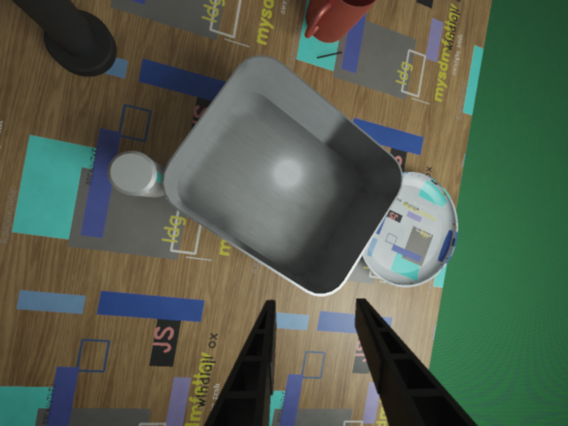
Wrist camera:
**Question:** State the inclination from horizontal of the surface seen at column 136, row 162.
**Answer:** 0 degrees

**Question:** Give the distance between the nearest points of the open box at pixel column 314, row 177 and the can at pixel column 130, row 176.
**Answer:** 0.005 m

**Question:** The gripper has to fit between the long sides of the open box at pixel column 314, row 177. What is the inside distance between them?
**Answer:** 0.237 m

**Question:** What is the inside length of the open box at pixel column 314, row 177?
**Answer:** 0.290 m

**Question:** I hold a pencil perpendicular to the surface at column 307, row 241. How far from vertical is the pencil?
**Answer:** 0 degrees

